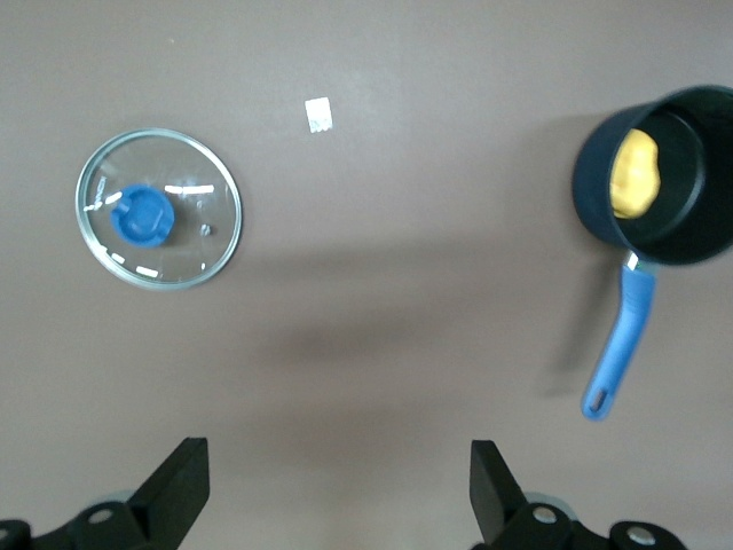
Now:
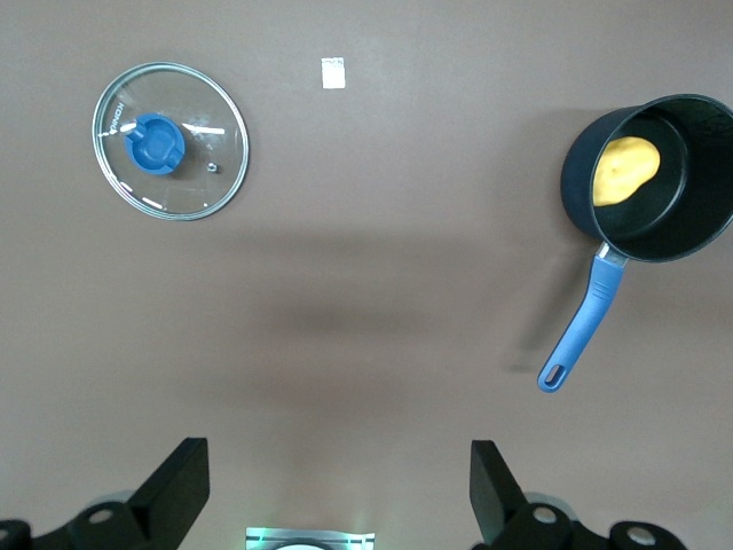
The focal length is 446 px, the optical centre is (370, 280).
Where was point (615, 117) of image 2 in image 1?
[623, 118]
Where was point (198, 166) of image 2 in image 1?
[191, 230]
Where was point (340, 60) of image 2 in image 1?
[325, 100]
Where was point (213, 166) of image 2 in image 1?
[206, 228]
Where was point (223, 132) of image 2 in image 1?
[212, 190]
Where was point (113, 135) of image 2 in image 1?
[99, 210]
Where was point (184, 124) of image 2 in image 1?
[171, 188]
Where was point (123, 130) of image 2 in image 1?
[108, 202]
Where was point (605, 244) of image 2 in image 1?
[632, 254]
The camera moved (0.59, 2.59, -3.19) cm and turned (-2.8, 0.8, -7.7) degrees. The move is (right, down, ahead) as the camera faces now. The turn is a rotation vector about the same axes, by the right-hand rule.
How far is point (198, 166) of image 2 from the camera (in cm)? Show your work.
In image 1: (191, 230)
Lens distortion: small
With the camera's turn undone = (191, 230) rotated by (2.8, -0.8, 7.7) degrees = (192, 183)
Parallax in y = 183 - 166 = 17 px
Pixels from centre = 183 - 280 = -97 px
Depth = (focal length * move down - pixels from centre * move ahead) / parallax = (446 * 2.59 - (-97) * (-3.19)) / 17 = (1155.14 - 309.43) / 17 = 845.71 / 17 = 49.7 cm
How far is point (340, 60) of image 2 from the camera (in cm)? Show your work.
In image 1: (325, 100)
Lens distortion: small
With the camera's turn undone = (325, 100) rotated by (2.8, -0.8, 7.7) degrees = (344, 69)
Parallax in y = 69 - 60 = 9 px, too small to triangulate
Estimated depth: about 48.4 cm
